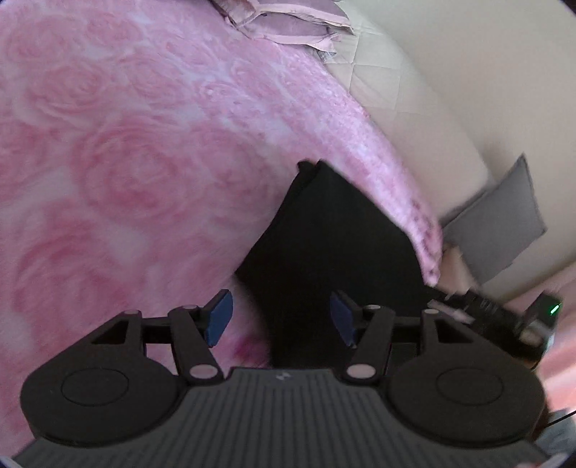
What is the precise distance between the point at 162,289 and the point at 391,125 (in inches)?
34.01

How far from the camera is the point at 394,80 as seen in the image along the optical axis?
755mm

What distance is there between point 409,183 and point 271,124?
0.511 meters

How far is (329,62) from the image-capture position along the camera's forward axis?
32.19 inches

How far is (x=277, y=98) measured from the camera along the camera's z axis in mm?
456

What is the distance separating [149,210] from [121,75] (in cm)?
19.2

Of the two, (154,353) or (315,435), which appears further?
(154,353)

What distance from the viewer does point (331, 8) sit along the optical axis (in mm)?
628

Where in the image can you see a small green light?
[556, 309]

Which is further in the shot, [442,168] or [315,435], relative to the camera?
[442,168]

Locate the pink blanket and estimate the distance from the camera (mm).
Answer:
(119, 162), 190 mm

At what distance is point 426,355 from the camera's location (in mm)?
61

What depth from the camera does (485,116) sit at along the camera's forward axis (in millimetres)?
753

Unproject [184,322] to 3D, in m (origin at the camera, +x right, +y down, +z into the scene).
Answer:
(-0.034, 0.033, 0.085)

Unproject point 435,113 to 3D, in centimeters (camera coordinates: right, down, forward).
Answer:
(51.7, -39.1, 73.9)

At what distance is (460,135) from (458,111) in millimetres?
172

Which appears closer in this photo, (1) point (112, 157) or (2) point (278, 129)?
(1) point (112, 157)

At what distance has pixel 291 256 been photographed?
209 millimetres

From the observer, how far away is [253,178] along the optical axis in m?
0.292
